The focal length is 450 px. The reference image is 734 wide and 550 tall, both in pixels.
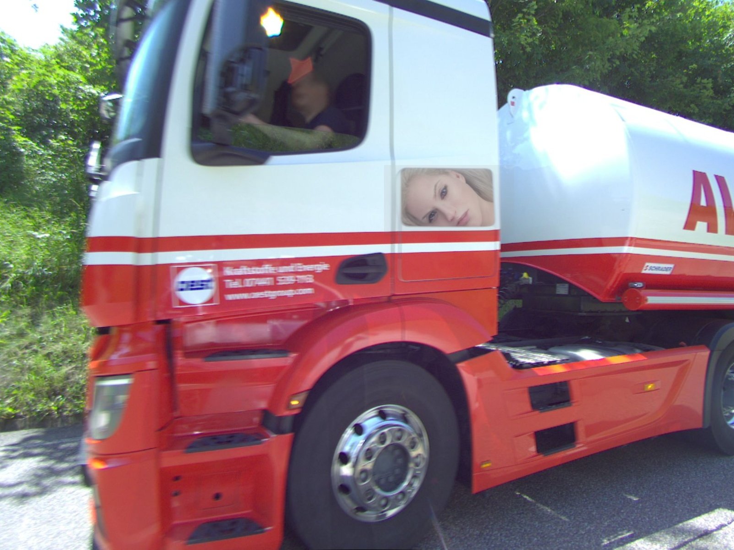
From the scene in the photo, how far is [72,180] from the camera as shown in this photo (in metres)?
7.73

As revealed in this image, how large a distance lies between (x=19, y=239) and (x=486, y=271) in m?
6.63

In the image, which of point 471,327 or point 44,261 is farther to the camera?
point 44,261

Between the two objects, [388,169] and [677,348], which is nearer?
[388,169]

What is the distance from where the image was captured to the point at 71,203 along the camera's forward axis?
24.0 ft

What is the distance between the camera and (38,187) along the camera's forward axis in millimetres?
7408

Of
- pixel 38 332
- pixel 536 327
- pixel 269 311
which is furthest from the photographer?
pixel 38 332

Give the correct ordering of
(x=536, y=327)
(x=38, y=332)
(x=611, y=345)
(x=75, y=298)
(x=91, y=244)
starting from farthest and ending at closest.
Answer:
(x=91, y=244) → (x=75, y=298) → (x=38, y=332) → (x=611, y=345) → (x=536, y=327)

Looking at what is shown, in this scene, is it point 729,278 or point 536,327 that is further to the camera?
point 729,278

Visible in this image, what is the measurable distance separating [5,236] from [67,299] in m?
1.38

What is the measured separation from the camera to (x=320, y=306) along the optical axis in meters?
2.33

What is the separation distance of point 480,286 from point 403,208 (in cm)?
71

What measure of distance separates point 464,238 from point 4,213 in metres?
7.19

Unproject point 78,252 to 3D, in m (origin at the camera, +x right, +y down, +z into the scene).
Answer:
(-4.04, -0.31, 6.37)

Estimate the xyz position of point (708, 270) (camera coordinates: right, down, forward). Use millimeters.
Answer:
(3190, -42, 4196)

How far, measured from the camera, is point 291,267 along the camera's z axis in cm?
229

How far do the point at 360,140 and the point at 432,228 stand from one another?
66cm

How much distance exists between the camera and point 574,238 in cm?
431

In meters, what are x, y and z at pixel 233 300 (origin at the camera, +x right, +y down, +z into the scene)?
(-0.75, 0.14, 2.55)

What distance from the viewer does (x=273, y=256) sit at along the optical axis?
7.35 feet

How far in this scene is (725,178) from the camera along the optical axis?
4.16 meters

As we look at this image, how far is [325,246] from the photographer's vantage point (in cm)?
235

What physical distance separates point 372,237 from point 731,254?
385cm
